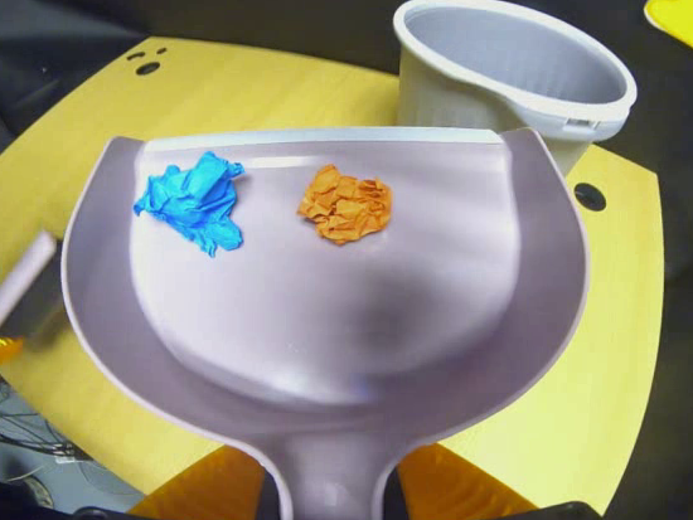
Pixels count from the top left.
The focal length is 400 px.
Q1. Does the crumpled orange scrap @ (345, 204) fit in 2 centimetres of space side to side?
A1. No.

Q2. From the camera's point of view, which is nearer: the yellow desktop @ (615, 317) or the crumpled blue scrap @ (193, 202)?
A2. The crumpled blue scrap.

Q3. How much distance lies between the crumpled orange scrap @ (345, 204) and the pale lilac dustpan @ (325, 292), point to point (centimeters)? Round it. Spell it out.
A3. Four centimetres.

